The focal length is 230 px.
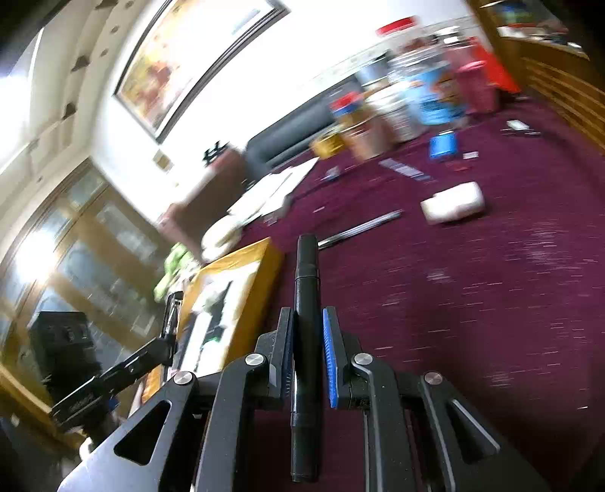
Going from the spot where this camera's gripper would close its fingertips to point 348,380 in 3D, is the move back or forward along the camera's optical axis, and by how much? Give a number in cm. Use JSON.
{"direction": "back", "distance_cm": 5.7}

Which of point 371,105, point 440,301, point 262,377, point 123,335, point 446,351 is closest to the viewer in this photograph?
point 262,377

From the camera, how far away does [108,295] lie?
222.6 centimetres

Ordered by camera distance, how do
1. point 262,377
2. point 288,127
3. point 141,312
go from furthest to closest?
1. point 141,312
2. point 288,127
3. point 262,377

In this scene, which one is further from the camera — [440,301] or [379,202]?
[379,202]

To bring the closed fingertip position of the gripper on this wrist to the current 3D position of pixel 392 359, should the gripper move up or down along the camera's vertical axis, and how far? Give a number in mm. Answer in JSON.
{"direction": "down", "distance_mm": 49}

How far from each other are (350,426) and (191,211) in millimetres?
1549

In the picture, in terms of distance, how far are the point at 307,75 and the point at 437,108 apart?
146.1 cm

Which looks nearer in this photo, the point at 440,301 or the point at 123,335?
the point at 440,301

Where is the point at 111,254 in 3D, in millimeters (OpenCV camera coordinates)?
(-2612, -21, 2360)

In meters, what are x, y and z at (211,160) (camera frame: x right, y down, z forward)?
(-0.779, -0.805, 1.732)

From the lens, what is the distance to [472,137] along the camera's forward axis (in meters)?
0.268

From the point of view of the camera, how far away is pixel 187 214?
4.532ft

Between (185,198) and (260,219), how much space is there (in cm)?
112.6

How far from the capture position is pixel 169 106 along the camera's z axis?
1.613 metres

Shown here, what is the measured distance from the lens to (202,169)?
1.612 metres

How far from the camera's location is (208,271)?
0.475 m

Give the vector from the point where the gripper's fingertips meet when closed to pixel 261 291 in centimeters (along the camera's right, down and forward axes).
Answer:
(-6.1, 1.3, 19.2)

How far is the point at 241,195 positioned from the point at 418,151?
63.61 inches

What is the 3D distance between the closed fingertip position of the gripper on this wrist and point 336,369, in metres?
0.056

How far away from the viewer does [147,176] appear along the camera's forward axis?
92.63 inches

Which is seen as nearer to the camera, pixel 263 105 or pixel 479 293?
pixel 479 293

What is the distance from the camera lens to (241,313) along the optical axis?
0.284m

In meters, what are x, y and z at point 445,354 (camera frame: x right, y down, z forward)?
(0.109, 0.075, 0.144)

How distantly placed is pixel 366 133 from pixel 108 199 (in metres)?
3.589

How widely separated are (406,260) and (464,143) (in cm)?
24.1

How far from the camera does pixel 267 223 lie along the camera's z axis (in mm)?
518
